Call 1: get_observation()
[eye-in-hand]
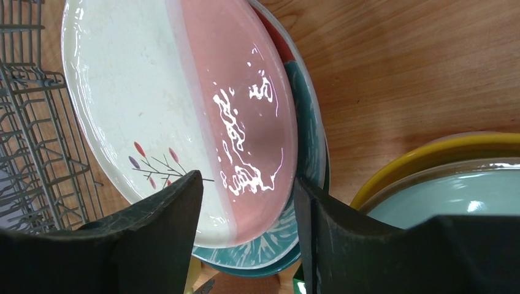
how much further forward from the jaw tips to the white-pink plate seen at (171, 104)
about 49 millimetres
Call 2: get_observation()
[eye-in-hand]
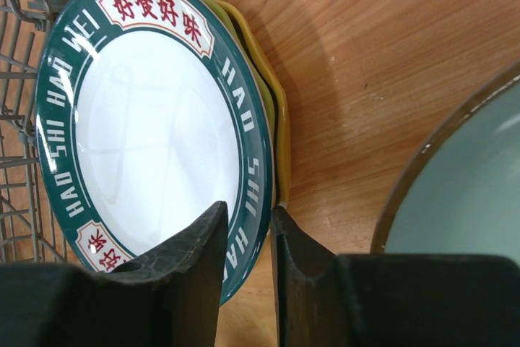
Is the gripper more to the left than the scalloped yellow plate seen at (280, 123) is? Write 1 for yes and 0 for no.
1
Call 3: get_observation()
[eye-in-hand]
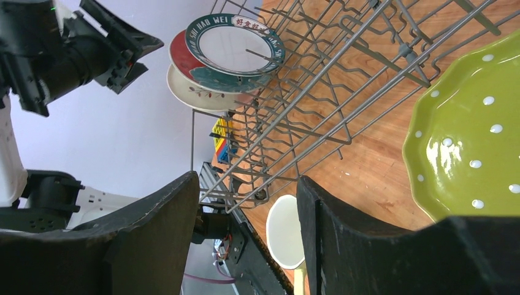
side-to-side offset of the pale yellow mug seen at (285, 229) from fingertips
right: 42 millimetres
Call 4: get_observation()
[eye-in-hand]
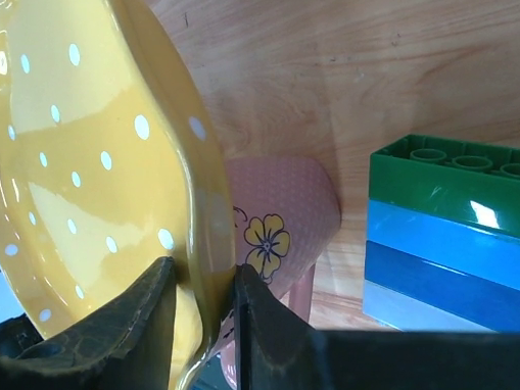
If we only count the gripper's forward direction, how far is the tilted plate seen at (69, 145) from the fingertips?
about 53 millimetres
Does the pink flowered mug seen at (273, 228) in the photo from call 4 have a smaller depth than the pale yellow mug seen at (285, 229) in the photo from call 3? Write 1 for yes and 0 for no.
1
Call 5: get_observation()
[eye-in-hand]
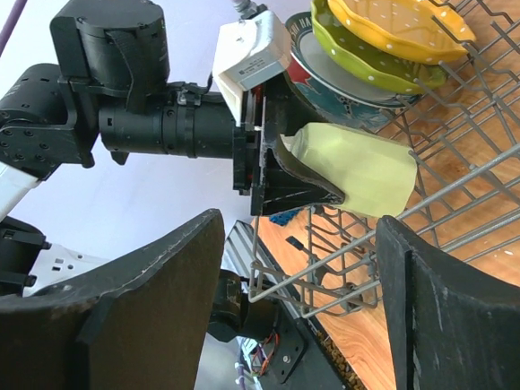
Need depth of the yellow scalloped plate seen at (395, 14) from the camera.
about 466 millimetres
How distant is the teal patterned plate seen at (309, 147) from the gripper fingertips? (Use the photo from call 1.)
about 42 millimetres
